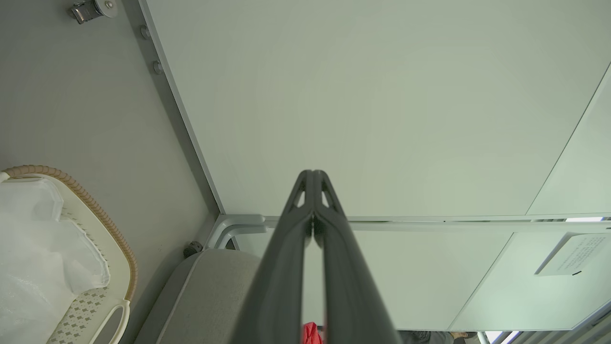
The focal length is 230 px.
[request] How far away from the viewer does the surface at (54, 64) sit?
[reply] Maybe 385 mm.
[request] the depth at the surface at (54, 256)?
[reply] The surface at (54, 256) sits about 351 mm away.
[request] Find the real distance, not the image one, between the surface at (54, 256) and the surface at (54, 64).
[reply] roughly 340 mm
